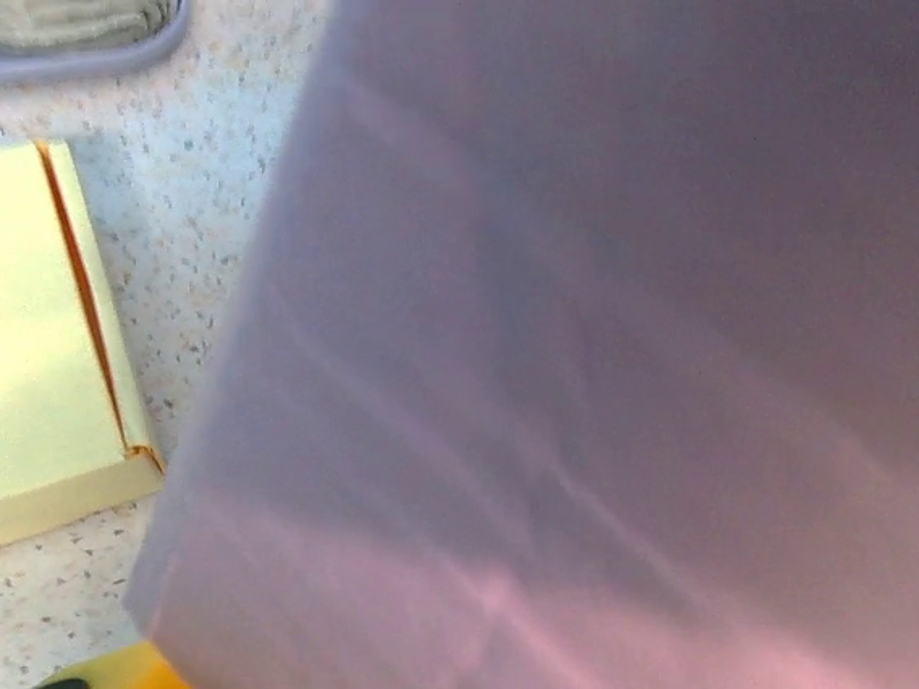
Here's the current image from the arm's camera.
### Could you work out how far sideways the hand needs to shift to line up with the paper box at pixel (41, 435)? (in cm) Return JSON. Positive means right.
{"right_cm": -10.8}

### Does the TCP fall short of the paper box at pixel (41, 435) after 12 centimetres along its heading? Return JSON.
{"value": false}

